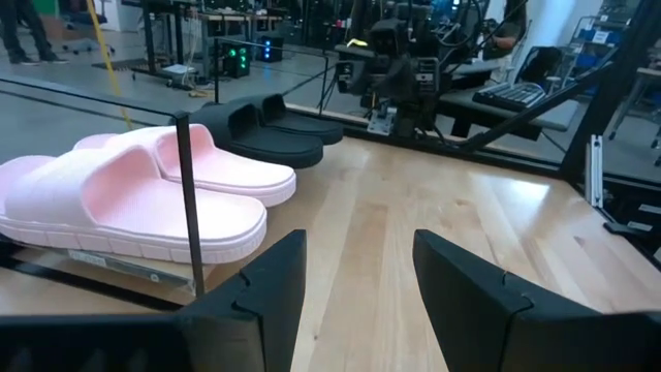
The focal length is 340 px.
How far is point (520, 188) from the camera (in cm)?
63.9
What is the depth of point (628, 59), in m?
0.593
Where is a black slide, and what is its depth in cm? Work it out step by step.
Position in the image: (258, 143)
Opposite edges: (201, 109), (312, 165)
Apparent span = sqrt((312 - 201)**2 + (165 - 109)**2) = 124 px
True span ~ 17.7 cm
Depth = focal length * true span / apparent span = 340 * 17.7 / 124 = 48.5 cm
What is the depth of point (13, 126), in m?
2.462
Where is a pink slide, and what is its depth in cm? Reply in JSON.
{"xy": [90, 200], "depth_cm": 26.2}
